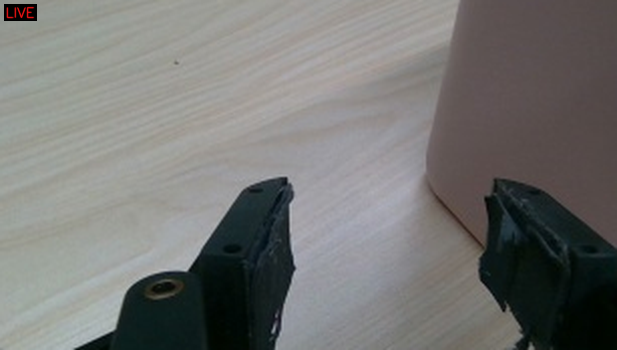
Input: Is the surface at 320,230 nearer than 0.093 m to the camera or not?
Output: no
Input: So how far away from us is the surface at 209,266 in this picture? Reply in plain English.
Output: Judging by eye, the surface at 209,266 is 0.074 m from the camera.
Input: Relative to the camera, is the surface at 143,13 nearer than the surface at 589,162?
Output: no
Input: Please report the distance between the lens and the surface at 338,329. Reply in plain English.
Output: From where the picture was taken, the surface at 338,329 is about 0.159 m away.
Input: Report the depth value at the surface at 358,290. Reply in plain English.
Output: The surface at 358,290 appears at a camera distance of 0.167 m.
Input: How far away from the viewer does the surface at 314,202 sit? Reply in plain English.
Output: From the lens, the surface at 314,202 is about 0.193 m away.
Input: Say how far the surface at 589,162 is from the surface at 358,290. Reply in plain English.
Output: The estimated distance from the surface at 358,290 to the surface at 589,162 is 0.094 m.
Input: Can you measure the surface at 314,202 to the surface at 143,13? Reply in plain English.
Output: From the surface at 314,202 to the surface at 143,13 it is 0.180 m.
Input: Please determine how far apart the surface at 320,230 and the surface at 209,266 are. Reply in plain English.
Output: The straight-line distance between the surface at 320,230 and the surface at 209,266 is 0.112 m.
